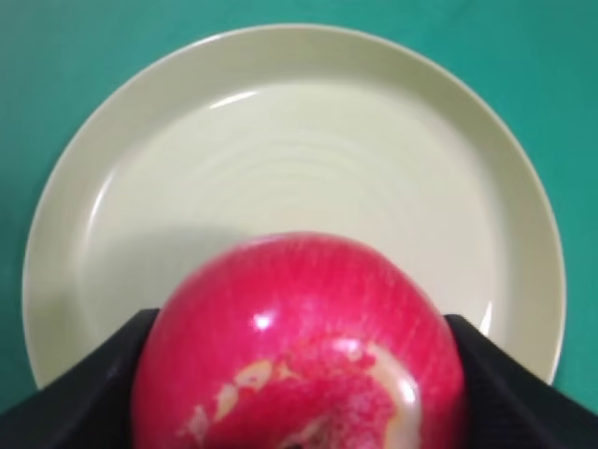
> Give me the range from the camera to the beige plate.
Judging by eye, the beige plate is 17.8 centimeters from the camera.
